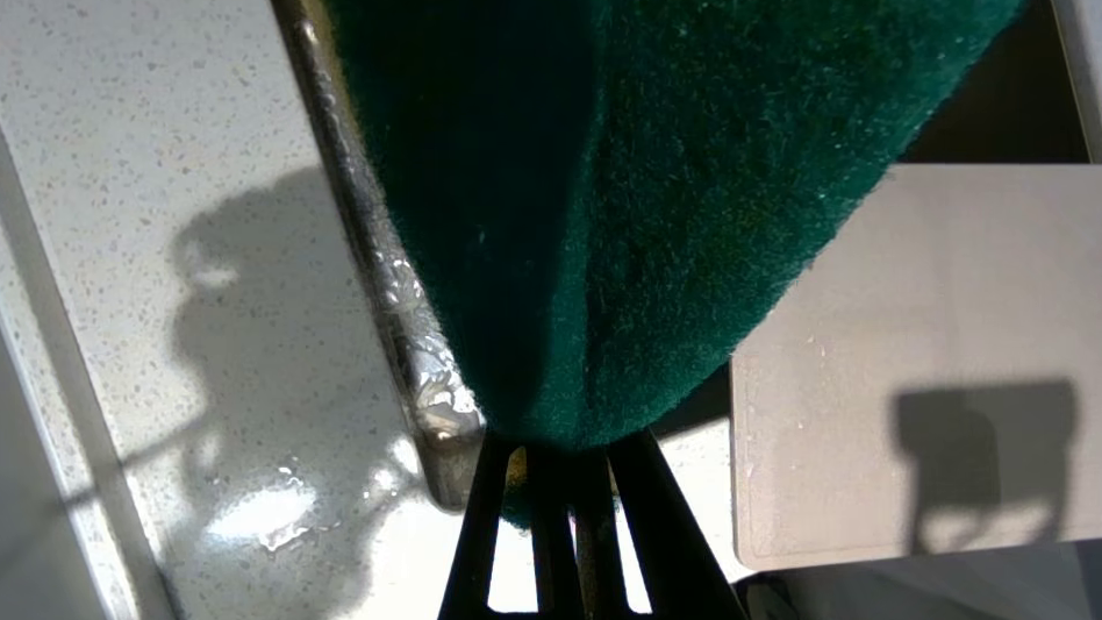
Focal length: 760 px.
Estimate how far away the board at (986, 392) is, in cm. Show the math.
Physical span ≈ 21.7 cm
Edge pixels: (986, 165), (986, 548)
Apparent span = 548 - 165 = 383 px
Distance = focal length · physical span / apparent span = 760 · 21.7 / 383 = 43.1 cm
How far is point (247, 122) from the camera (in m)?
0.338
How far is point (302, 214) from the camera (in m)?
0.351
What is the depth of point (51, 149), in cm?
32.8
